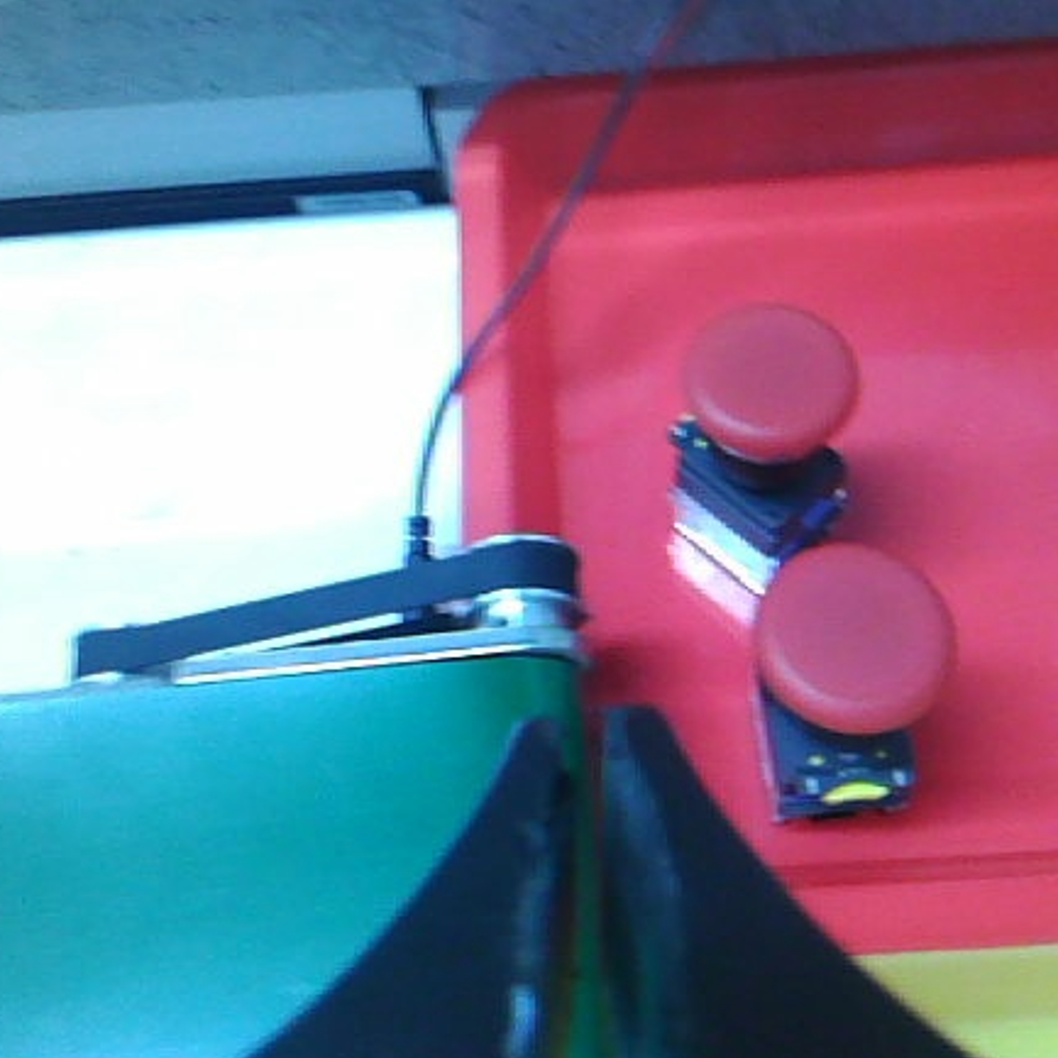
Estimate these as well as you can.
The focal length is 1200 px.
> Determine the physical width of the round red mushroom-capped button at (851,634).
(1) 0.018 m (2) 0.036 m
2
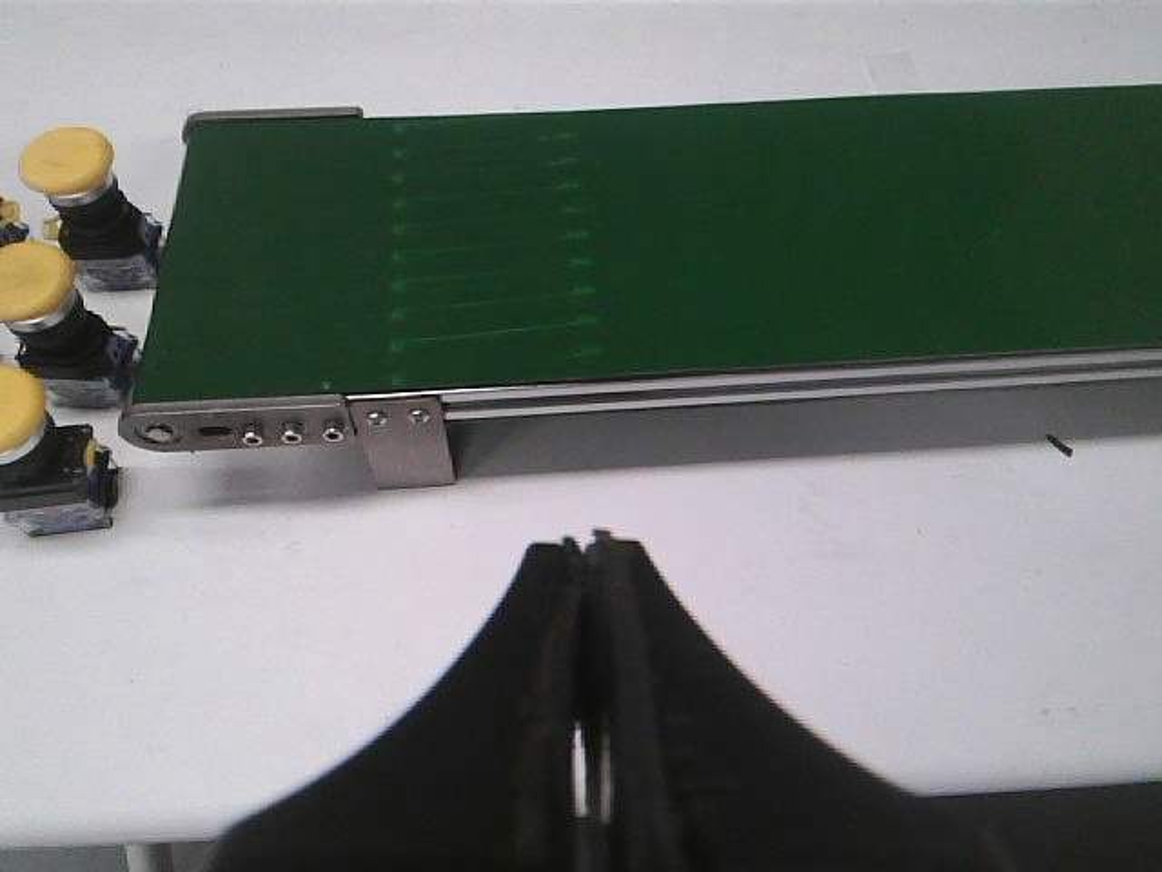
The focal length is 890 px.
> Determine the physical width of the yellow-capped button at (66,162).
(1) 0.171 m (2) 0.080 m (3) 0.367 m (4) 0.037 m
4
